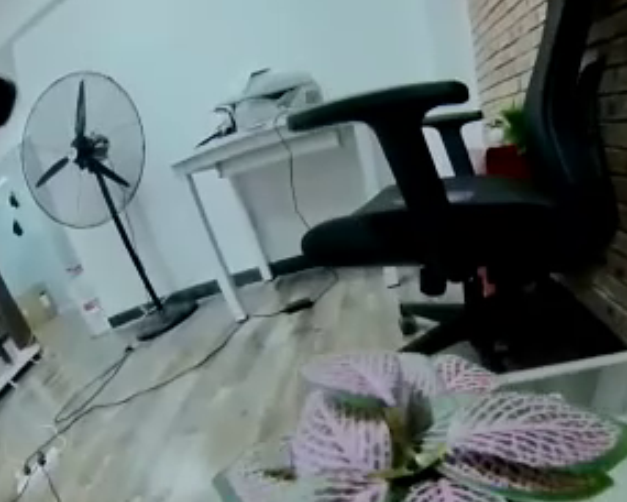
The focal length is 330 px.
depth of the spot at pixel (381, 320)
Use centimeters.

120.9cm

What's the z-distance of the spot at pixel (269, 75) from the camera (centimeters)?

148.3cm

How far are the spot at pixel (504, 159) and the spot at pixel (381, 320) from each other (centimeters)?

68.8cm

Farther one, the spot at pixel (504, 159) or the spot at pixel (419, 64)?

the spot at pixel (419, 64)

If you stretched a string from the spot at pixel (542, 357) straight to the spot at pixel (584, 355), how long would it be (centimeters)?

11.4cm

